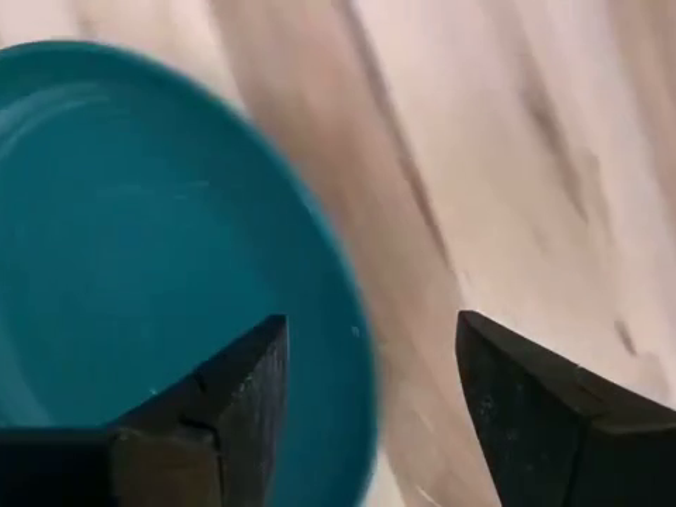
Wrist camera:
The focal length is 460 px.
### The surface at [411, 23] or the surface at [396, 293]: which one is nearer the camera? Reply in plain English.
The surface at [411, 23], it seems.

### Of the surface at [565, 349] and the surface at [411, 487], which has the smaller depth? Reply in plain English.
The surface at [565, 349] is the nearer one.

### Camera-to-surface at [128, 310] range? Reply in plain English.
Roughly 0.176m.

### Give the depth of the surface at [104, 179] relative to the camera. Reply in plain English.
It's roughly 0.163m from the lens.

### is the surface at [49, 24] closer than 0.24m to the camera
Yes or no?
Yes

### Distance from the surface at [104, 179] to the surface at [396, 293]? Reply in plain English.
I get 0.111m.

